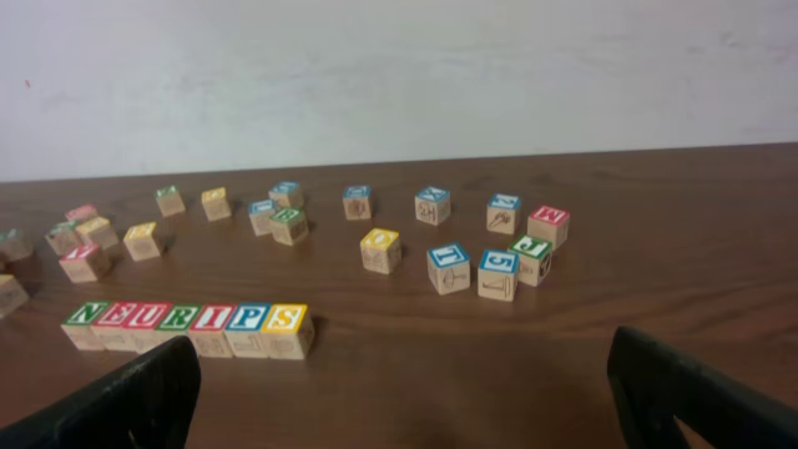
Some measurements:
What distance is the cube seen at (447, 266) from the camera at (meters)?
0.348 m
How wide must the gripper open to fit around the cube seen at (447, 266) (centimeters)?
3.5 cm
